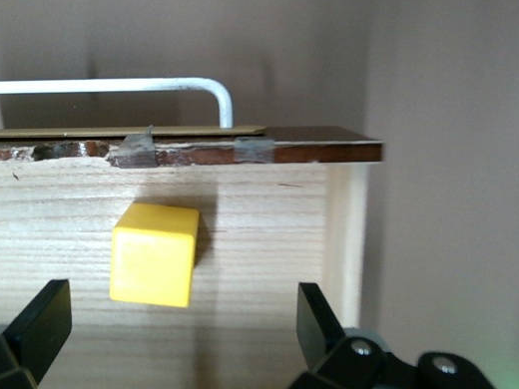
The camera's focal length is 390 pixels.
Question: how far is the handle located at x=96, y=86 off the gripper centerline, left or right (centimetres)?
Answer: Approximately 5.8 cm left.

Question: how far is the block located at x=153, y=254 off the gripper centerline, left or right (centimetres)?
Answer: Approximately 2.5 cm left.

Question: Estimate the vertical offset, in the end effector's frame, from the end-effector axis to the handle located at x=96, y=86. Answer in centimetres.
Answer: It's 9.0 cm up.

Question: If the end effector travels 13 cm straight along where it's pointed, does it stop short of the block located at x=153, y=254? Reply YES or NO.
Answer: NO

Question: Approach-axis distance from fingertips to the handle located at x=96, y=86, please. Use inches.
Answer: 3.0 in forward.

